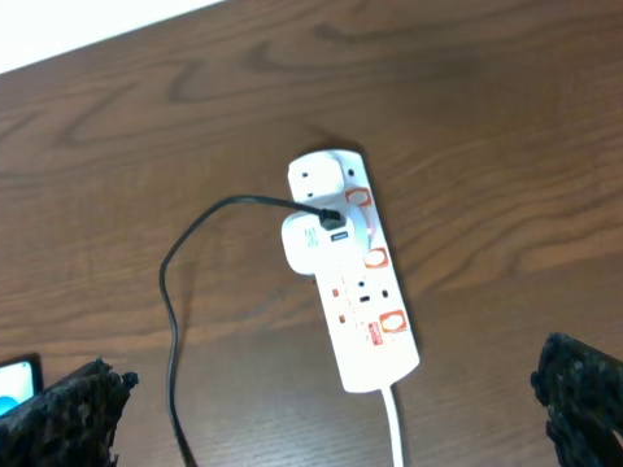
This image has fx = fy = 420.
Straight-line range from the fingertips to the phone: 450 millimeters.
